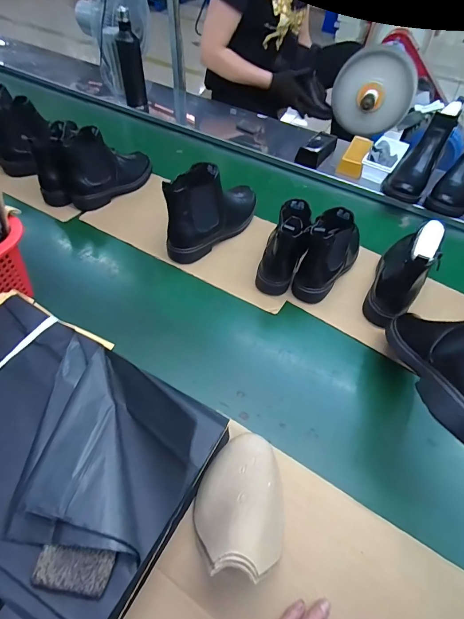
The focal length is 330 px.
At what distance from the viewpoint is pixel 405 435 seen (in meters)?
0.530

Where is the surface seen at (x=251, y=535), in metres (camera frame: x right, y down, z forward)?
(0.020, 0.236, 0.351)

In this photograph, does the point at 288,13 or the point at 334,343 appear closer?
the point at 334,343

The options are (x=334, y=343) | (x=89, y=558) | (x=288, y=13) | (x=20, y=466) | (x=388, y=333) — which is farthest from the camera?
(x=288, y=13)

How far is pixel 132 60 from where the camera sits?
1052 millimetres

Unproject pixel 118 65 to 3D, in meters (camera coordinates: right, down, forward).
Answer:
(-0.372, -0.799, 1.098)

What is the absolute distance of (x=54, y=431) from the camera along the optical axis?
380 millimetres

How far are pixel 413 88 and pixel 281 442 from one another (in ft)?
3.880

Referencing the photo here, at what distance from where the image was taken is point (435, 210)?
0.839 m

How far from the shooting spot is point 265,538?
1.173ft

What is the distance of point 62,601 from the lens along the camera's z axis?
1.010 ft

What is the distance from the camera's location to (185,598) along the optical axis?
0.379 meters

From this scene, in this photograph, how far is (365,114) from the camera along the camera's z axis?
1.155 metres

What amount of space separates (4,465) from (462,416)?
0.508 meters

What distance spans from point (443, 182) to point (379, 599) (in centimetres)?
87.2

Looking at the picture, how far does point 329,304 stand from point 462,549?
41.7 cm

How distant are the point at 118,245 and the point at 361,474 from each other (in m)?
0.654

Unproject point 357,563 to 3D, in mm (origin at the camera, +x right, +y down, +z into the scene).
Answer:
(150, 303, 400)

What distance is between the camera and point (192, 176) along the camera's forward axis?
656mm

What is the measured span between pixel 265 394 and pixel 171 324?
23.3 cm

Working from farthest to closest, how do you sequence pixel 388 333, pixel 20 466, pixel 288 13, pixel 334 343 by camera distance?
pixel 288 13 > pixel 334 343 > pixel 388 333 > pixel 20 466

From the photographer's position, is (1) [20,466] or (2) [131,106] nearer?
(1) [20,466]

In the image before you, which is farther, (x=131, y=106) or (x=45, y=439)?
(x=131, y=106)
